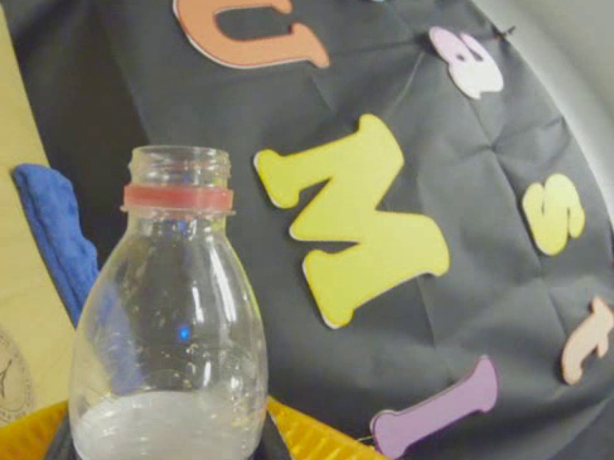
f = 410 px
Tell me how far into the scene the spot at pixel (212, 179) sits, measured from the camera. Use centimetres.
10.6 centimetres.
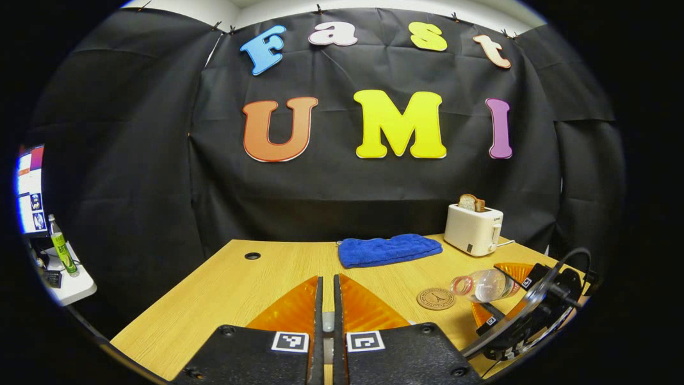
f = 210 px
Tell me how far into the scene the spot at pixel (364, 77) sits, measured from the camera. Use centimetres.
67.2 centimetres.
